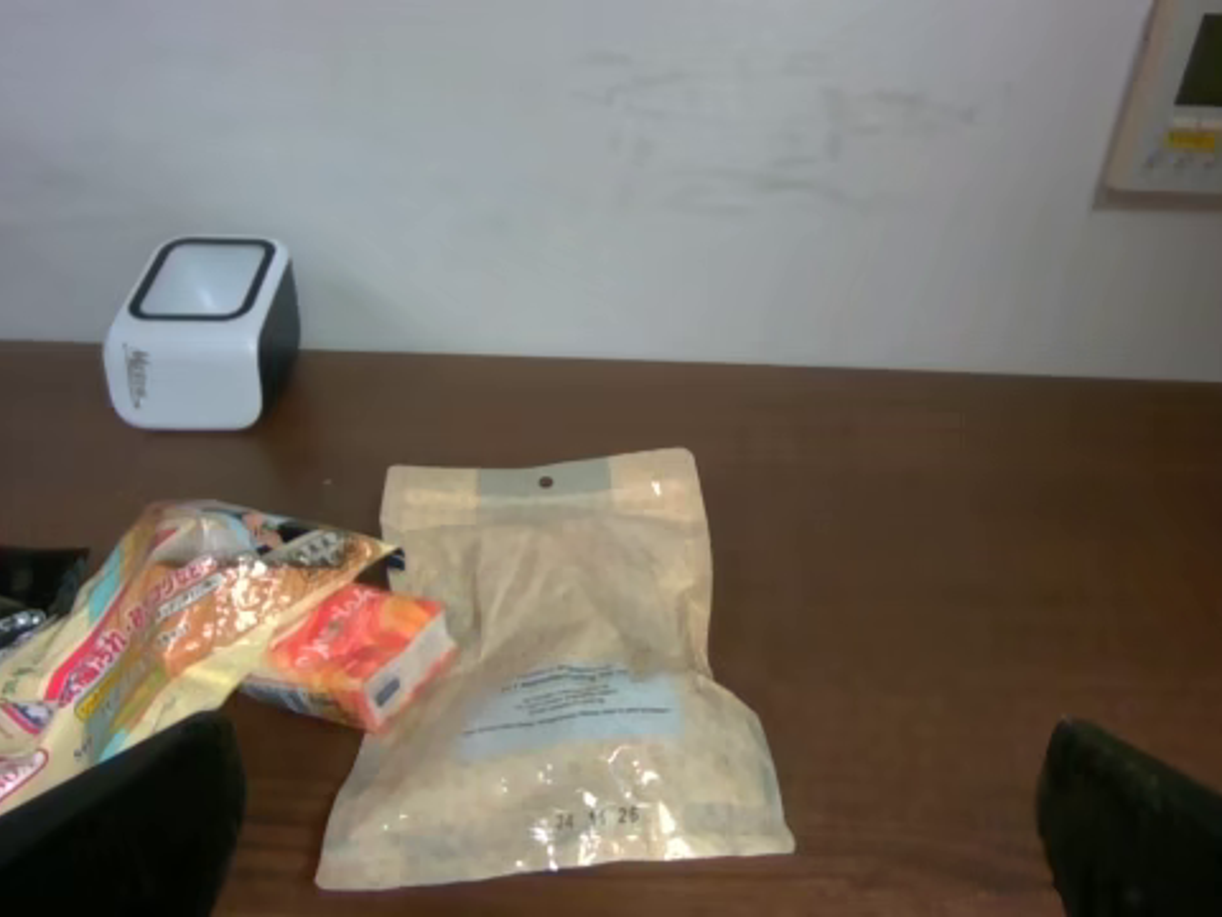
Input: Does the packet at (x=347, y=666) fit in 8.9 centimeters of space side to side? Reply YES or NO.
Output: YES.
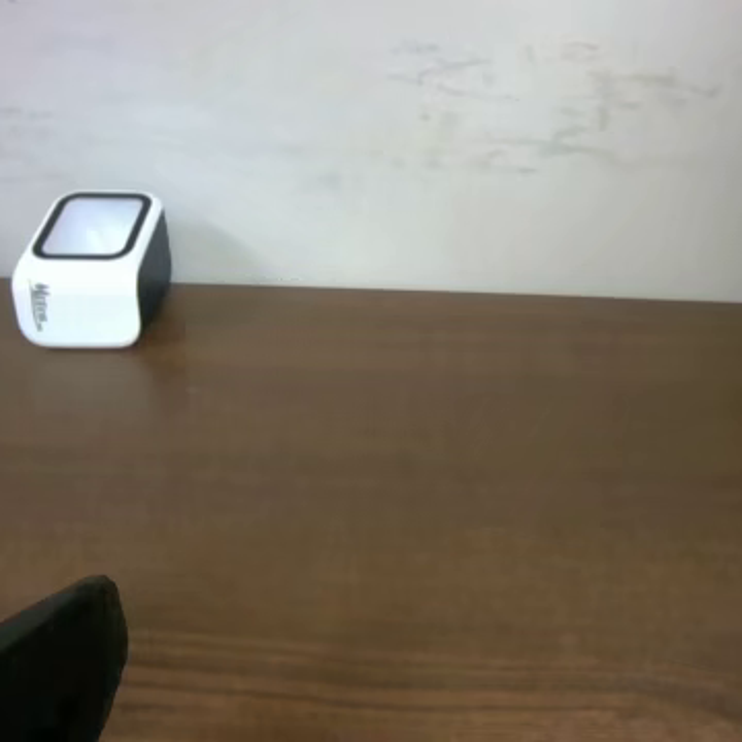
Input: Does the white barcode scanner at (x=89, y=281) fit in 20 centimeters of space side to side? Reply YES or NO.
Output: YES.
